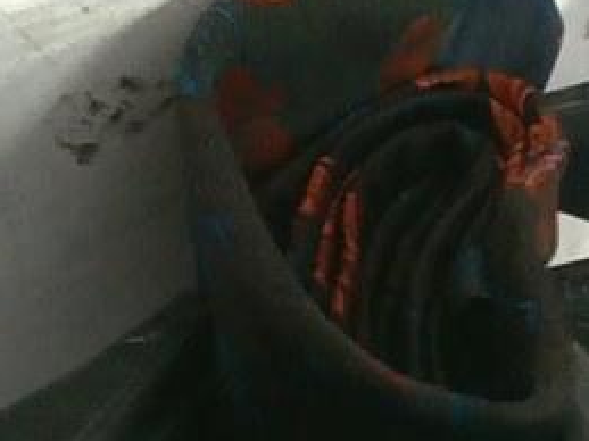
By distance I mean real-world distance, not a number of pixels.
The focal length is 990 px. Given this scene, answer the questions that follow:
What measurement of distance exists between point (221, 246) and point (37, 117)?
0.104 feet

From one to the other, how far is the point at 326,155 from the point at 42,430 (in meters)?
0.073

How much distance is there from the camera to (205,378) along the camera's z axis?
0.125m

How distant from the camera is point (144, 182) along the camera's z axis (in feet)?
0.490

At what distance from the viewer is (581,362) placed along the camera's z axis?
0.108 metres

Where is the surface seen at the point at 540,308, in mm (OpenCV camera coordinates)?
(32, 11, 127)

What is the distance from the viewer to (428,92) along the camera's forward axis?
6.51 inches

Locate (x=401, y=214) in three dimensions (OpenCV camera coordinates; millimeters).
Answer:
(17, -1, 149)

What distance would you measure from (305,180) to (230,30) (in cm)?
2.5

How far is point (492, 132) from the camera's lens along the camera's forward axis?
0.523ft

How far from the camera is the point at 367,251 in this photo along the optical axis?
144 mm

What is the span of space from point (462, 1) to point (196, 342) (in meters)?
0.095

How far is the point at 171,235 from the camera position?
0.515 feet

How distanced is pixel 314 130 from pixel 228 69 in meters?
0.022

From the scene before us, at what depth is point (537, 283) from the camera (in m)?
0.133

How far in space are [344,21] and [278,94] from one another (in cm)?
1.9

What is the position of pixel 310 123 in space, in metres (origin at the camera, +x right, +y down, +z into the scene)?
(0.003, -0.016, 0.161)

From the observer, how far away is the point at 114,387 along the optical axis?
10.4 centimetres

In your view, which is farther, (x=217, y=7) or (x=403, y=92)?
(x=403, y=92)
